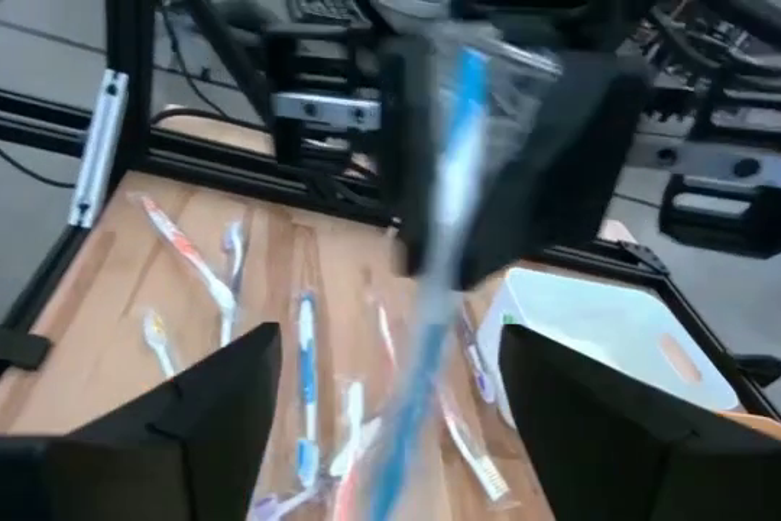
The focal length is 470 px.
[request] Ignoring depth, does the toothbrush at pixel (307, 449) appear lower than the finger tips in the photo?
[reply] yes
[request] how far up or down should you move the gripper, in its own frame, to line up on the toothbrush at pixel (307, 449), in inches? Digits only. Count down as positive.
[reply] 7.1
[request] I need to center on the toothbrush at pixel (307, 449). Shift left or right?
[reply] left
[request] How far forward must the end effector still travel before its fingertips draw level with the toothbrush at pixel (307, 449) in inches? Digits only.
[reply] 6.4
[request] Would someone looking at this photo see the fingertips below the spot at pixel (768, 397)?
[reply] no
